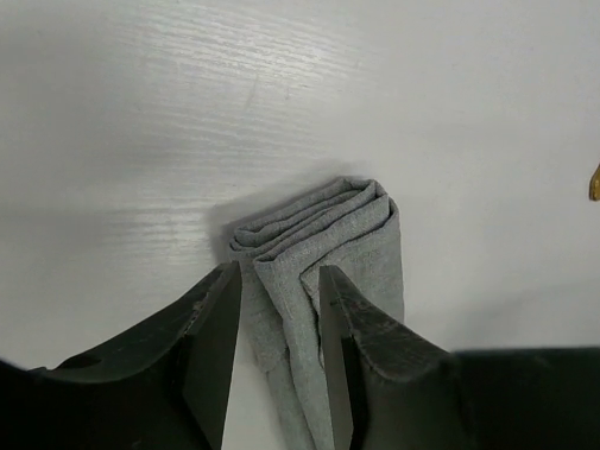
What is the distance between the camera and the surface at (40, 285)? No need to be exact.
179 mm
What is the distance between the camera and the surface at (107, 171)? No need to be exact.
179 mm
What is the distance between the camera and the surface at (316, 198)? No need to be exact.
220 mm
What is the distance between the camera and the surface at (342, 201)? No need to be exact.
222 mm
